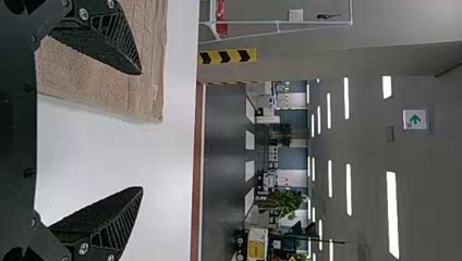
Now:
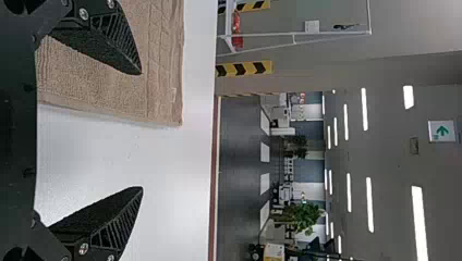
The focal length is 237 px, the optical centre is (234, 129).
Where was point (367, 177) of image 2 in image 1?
[347, 164]
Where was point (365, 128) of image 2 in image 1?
[346, 117]
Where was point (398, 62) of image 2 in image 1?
[377, 53]
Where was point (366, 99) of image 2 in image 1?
[348, 88]
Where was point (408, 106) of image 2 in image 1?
[386, 95]
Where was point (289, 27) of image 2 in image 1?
[273, 16]
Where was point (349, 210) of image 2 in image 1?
[330, 195]
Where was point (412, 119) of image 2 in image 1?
[389, 108]
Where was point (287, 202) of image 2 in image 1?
[271, 189]
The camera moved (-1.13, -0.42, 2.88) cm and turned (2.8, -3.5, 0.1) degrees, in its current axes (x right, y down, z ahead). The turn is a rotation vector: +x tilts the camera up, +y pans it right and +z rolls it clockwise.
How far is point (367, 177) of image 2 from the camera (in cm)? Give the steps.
Match in image 1: (347, 164)
Lens distortion: small
Corrected for the turn = (347, 164) rotated by (-2.8, 3.5, -0.1) degrees = (366, 177)
Parallax in x = 366 - 367 = -1 px, too small to triangulate
Depth: about 590.0 cm
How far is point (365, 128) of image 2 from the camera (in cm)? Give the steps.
Match in image 1: (346, 117)
Lens distortion: small
Corrected for the turn = (346, 117) rotated by (-2.8, 3.5, -0.1) degrees = (364, 128)
Parallax in x = 364 - 365 = -1 px, too small to triangulate
Depth: about 608.5 cm
